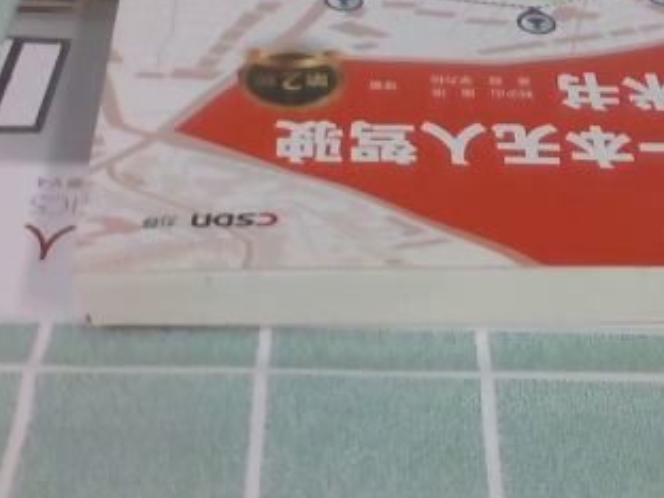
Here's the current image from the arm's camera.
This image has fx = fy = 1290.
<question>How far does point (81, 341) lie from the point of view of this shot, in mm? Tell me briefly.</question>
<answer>In this image, the depth of point (81, 341) is roughly 303 mm.</answer>
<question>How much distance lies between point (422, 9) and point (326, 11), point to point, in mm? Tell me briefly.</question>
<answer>The straight-line distance between point (422, 9) and point (326, 11) is 27 mm.</answer>
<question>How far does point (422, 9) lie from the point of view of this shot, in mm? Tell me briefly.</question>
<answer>Point (422, 9) sits 366 mm from the camera.</answer>
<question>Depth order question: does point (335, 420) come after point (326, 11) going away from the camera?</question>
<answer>no</answer>
